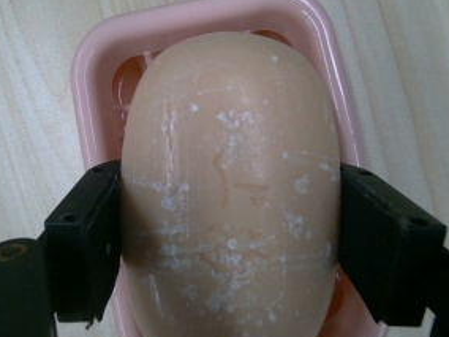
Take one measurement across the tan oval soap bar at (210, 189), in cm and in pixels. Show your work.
Physical size ≈ 5.1 cm
Edges: (122, 189), (339, 189)
Size in pixels = 339 − 122 = 217 px
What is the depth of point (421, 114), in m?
0.135
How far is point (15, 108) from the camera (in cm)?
14.3
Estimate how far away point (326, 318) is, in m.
0.109
